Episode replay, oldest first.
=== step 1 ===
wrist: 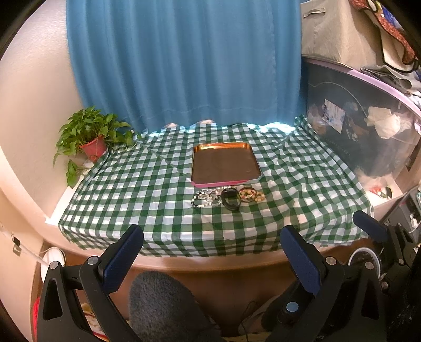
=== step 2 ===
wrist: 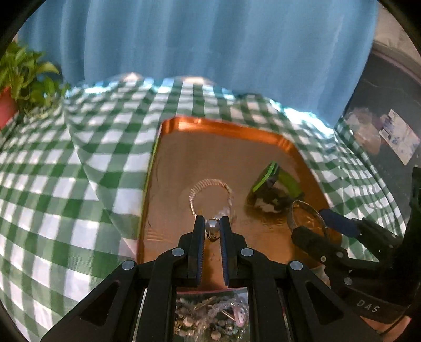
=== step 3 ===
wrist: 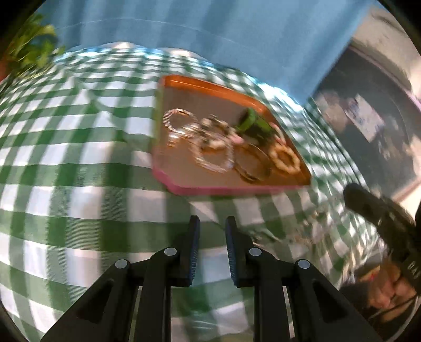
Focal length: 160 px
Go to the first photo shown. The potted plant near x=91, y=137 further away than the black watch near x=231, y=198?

Yes

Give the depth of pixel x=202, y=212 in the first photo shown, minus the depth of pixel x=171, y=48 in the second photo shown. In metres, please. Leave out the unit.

0.169

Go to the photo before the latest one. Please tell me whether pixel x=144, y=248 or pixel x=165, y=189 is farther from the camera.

pixel x=165, y=189

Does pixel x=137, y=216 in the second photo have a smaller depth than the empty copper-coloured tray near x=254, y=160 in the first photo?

Yes

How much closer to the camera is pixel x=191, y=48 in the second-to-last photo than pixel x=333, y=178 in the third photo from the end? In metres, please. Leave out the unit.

0.179

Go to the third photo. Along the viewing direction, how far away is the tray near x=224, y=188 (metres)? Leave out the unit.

0.160

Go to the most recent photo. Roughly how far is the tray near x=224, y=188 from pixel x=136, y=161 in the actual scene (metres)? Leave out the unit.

0.093

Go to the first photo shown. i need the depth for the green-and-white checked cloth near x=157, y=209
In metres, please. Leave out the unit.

0.493

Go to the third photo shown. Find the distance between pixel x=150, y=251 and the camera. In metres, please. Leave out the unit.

0.114

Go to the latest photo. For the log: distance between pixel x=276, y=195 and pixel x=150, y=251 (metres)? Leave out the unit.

0.168

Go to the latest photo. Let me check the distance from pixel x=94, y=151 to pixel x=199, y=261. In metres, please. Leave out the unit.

0.152

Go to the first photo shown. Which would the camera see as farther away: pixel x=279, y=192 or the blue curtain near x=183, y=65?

blue curtain near x=183, y=65

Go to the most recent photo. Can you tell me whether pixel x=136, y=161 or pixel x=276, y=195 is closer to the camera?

pixel x=136, y=161

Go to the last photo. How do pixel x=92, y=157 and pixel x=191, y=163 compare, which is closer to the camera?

pixel x=92, y=157

